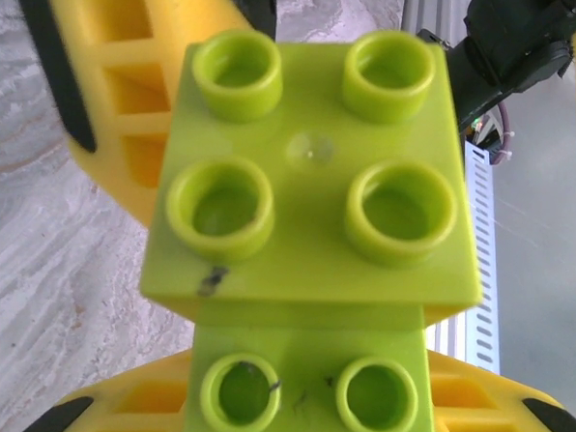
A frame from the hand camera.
Prompt: Check whether point (4, 122) lies at a greater depth than point (346, 362). Return a boolean.
Response: True

Prompt: Determine the distance from the square four-stud green brick seen at (309, 168) to point (43, 406).
Response: Between the square four-stud green brick seen at (309, 168) and point (43, 406), the distance is 19.8 centimeters.

Prompt: How far away from the viewer does the square four-stud green brick seen at (309, 168) sit?
Response: The z-distance from the camera to the square four-stud green brick seen at (309, 168) is 4.1 centimeters.

Prompt: Quick one: depth of point (301, 249)?
Response: Point (301, 249) is at a depth of 3.8 centimeters.

